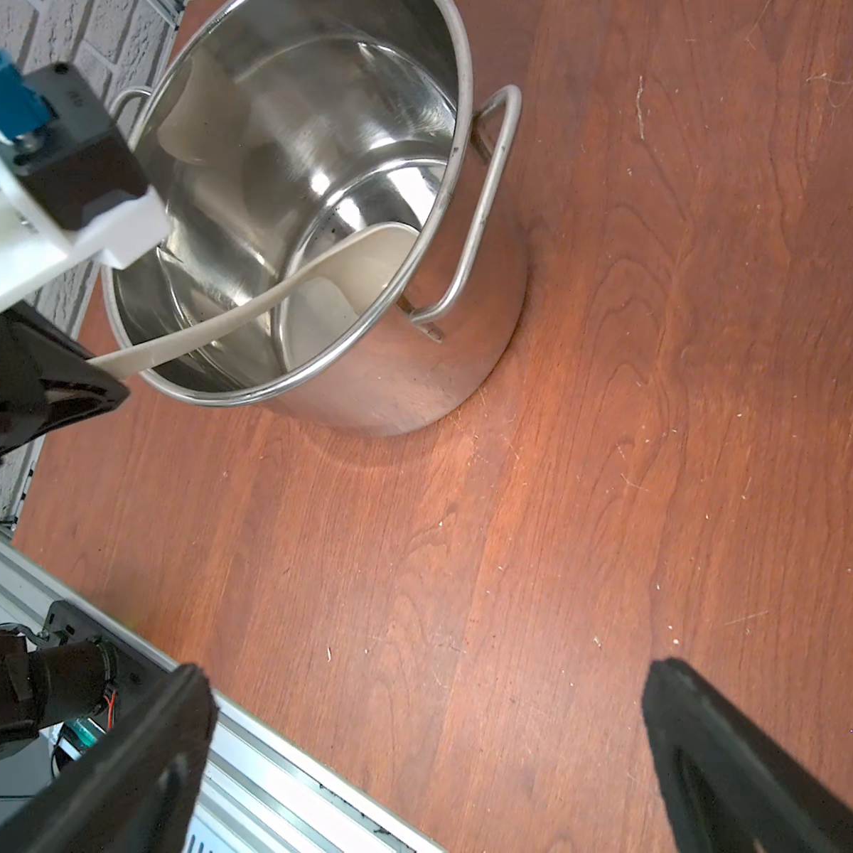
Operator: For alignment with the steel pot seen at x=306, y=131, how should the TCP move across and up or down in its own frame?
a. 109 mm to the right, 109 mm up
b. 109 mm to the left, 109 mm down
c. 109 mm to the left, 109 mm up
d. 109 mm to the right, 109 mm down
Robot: c
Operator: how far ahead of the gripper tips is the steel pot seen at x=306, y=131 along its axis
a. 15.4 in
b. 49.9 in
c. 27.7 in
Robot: a
